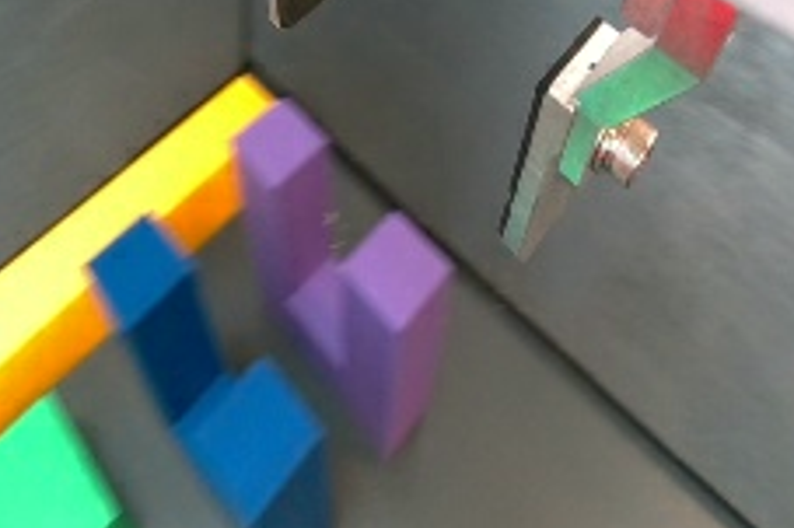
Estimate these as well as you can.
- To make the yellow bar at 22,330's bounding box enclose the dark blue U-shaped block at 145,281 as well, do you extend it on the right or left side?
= right
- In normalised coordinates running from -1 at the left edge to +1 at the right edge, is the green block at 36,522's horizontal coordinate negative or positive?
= negative
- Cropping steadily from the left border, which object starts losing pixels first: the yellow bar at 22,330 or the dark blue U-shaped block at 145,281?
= the yellow bar
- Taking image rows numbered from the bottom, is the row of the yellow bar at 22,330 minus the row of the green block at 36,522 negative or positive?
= positive
